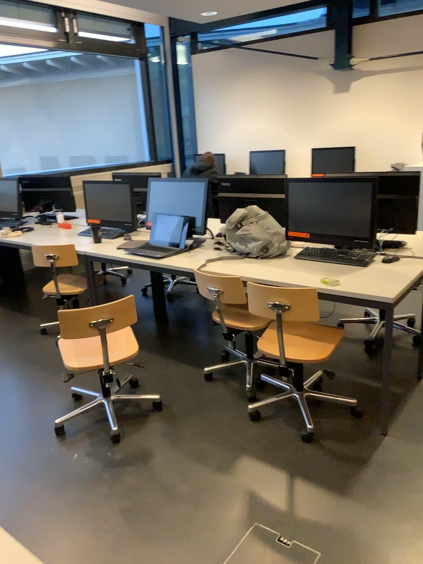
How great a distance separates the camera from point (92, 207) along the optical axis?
13.2 ft

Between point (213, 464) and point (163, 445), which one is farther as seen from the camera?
point (163, 445)

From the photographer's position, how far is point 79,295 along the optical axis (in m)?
3.58

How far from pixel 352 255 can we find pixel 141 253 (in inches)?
56.6

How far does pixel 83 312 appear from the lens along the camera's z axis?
2.24m

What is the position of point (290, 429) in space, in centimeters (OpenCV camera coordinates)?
(41, 79, 242)

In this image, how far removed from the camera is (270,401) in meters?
2.61

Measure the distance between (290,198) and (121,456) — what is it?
178 cm

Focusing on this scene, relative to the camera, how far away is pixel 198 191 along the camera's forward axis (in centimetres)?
329

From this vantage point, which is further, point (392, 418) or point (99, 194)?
point (99, 194)

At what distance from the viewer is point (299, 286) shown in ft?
7.54

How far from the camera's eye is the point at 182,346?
346 cm

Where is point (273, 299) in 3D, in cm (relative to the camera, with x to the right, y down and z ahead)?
(30, 11, 224)

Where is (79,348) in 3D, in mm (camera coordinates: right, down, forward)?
(-700, 385, 2496)

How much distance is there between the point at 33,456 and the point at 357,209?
2.15 metres

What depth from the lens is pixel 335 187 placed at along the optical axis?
268 centimetres

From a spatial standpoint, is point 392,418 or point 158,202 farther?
point 158,202

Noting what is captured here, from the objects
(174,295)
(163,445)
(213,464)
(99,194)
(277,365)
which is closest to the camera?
(213,464)

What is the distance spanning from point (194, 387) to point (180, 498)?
92 centimetres

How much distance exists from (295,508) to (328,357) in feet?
4.25

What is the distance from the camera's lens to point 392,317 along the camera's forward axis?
288 centimetres

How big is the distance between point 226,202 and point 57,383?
177 cm

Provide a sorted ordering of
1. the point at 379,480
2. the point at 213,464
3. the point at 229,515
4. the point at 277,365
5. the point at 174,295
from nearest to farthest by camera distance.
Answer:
1. the point at 229,515
2. the point at 379,480
3. the point at 213,464
4. the point at 277,365
5. the point at 174,295
